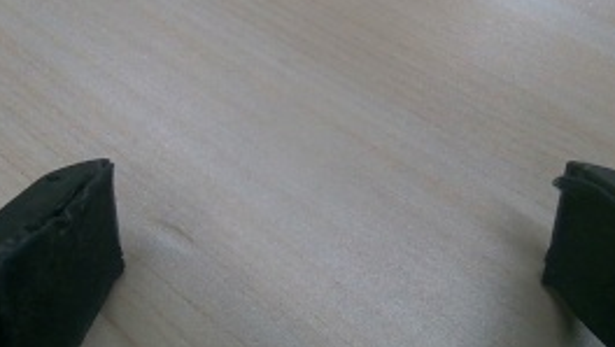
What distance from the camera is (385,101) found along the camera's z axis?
12.0 cm

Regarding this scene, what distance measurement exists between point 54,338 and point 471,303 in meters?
0.074

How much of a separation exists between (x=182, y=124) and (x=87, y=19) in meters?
0.042

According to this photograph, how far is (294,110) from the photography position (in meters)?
0.118

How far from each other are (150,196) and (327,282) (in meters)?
0.041

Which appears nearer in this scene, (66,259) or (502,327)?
(66,259)

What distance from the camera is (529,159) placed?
0.115m

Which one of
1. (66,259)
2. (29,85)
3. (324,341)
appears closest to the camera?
(66,259)

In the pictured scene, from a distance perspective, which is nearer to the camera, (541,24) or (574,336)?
(574,336)

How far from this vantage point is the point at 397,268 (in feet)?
0.338

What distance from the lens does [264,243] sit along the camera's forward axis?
0.104 m

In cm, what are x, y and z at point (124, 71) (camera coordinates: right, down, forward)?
(-4.5, -2.5, 12.0)

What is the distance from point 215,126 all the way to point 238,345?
48mm

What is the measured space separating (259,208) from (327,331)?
0.028 metres

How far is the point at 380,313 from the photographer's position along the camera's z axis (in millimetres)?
99

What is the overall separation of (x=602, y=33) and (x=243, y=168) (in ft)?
0.323

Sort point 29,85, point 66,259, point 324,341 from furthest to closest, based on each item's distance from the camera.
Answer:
point 29,85 → point 324,341 → point 66,259

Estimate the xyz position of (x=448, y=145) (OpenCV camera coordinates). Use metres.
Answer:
(0.032, -0.006, 0.115)

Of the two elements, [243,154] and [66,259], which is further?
[243,154]

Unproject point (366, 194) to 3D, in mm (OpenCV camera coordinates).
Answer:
(13, 4, 110)

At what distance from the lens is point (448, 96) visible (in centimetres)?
12.1

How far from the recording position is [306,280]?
0.101m

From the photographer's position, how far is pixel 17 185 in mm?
106
